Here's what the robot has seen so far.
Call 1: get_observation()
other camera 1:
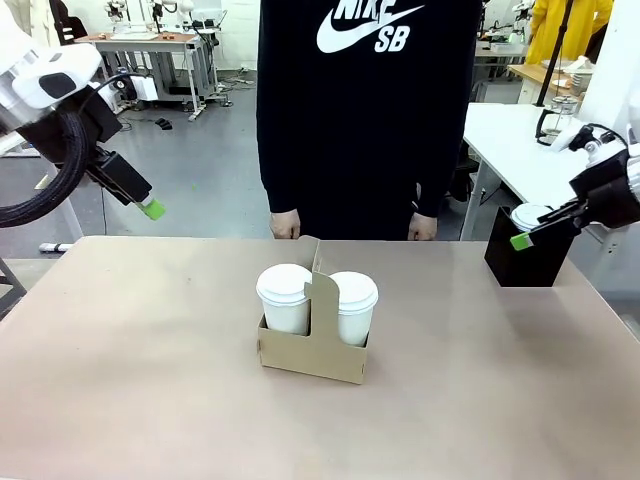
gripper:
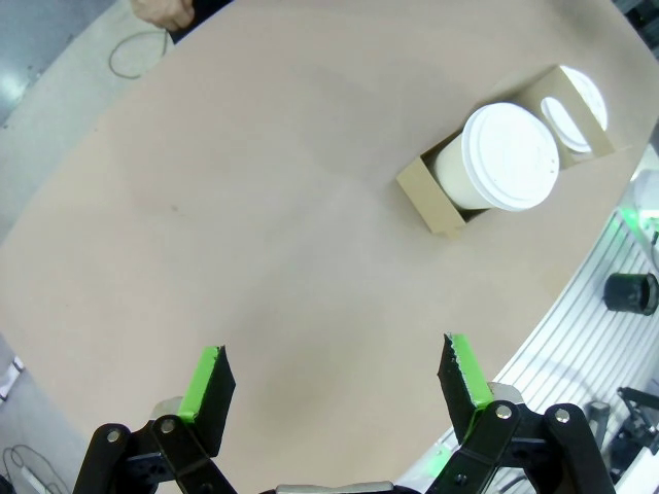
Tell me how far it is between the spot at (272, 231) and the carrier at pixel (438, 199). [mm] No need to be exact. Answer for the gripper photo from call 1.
Approximately 186mm.

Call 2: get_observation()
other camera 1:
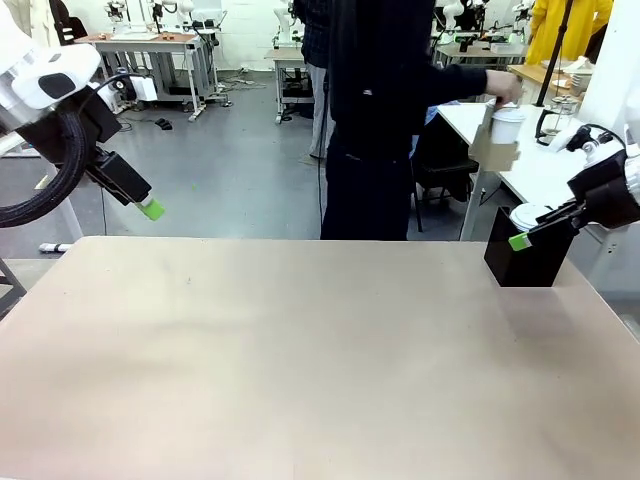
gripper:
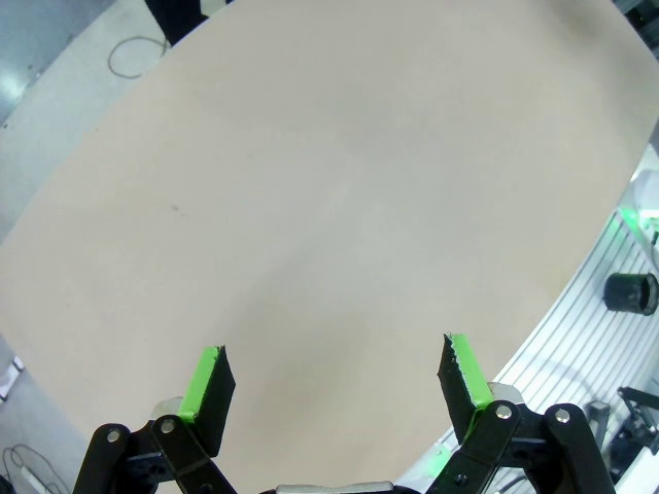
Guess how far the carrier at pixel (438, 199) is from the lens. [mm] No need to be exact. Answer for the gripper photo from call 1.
Approximately 366mm.

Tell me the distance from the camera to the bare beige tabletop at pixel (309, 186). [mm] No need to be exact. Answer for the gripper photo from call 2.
Approximately 426mm.

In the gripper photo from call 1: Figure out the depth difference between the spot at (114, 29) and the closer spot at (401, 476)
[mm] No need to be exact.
Approximately 842mm.

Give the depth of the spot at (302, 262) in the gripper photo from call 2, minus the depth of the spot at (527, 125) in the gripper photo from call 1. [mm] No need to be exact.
167mm.

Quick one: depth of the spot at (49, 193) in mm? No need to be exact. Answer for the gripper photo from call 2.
Approximately 395mm.

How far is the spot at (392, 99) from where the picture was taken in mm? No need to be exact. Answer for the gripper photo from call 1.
Approximately 436mm.

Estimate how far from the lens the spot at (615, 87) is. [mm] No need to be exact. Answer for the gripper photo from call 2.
Approximately 475mm.

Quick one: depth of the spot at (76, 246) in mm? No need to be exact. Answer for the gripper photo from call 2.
Approximately 399mm.

